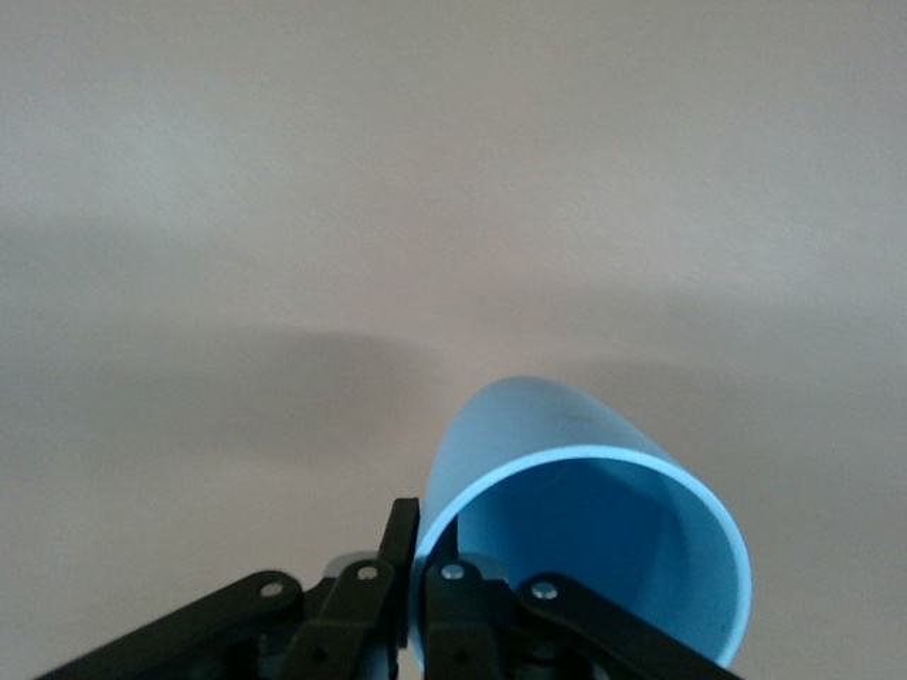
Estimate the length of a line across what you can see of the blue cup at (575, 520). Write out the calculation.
Real span ≈ 7.1 cm
Edge pixels: (423, 517), (736, 524)
Span in the image = √((736 − 423)² + (524 − 517)²) = 313 px
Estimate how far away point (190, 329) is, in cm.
31.2
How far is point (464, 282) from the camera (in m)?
0.317
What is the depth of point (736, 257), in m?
0.325
